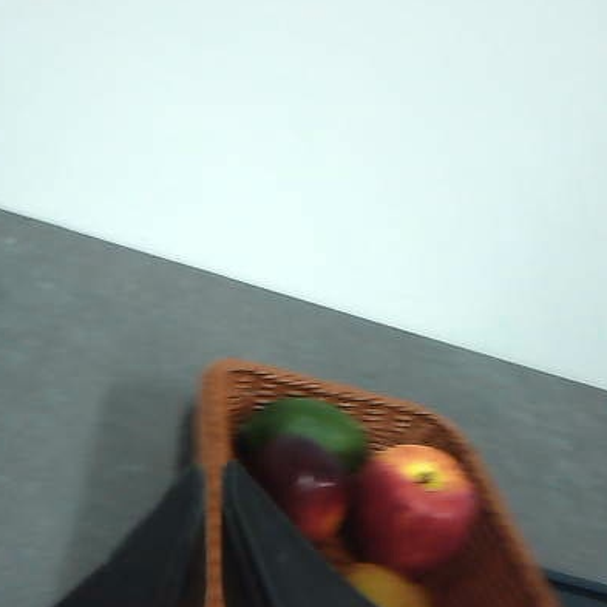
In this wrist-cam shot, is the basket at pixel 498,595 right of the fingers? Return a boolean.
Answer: True
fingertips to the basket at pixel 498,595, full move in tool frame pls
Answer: 157 mm to the right, 211 mm down, 207 mm forward.
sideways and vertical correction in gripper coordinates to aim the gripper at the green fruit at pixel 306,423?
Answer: 58 mm to the right, 149 mm down.
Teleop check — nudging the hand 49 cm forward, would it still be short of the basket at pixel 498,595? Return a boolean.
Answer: False
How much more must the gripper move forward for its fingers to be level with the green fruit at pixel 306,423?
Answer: 288 mm.
